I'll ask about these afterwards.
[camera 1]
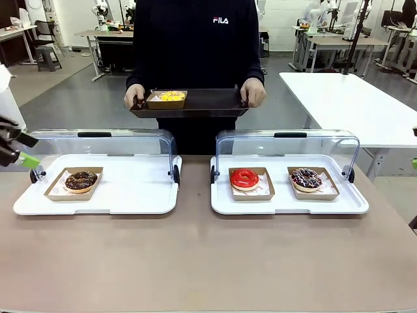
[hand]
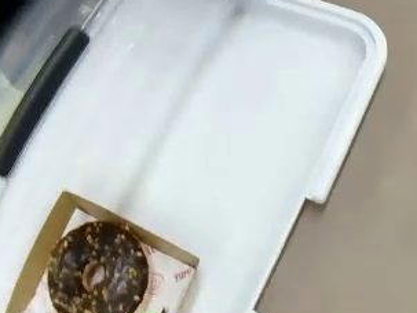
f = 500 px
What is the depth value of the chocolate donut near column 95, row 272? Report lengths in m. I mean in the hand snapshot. roughly 0.395 metres
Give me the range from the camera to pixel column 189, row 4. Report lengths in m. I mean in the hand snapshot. roughly 0.501 metres
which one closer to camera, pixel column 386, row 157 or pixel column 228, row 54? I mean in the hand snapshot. pixel column 386, row 157
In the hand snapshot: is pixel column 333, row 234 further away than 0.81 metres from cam no
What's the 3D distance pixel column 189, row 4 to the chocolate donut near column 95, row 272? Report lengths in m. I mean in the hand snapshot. roughly 0.280 metres
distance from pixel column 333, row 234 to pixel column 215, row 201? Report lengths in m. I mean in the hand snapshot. roughly 0.103 metres
